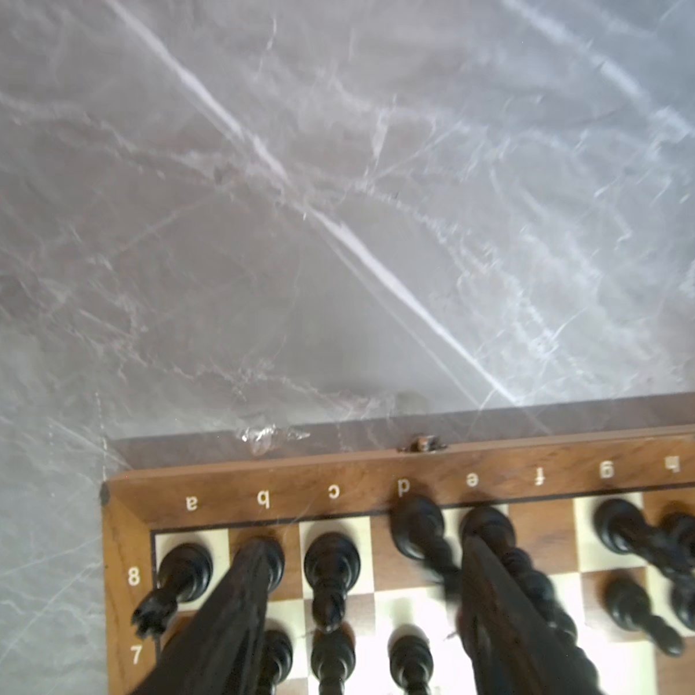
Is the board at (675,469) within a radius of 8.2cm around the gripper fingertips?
No.

